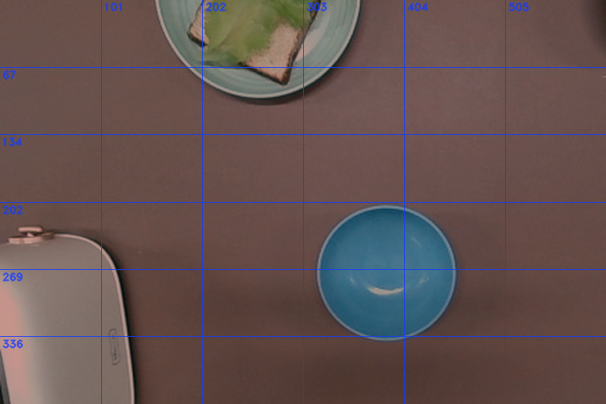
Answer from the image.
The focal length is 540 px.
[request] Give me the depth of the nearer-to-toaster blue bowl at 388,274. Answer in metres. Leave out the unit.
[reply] 0.560
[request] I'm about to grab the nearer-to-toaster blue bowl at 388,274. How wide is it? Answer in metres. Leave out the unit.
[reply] 0.138
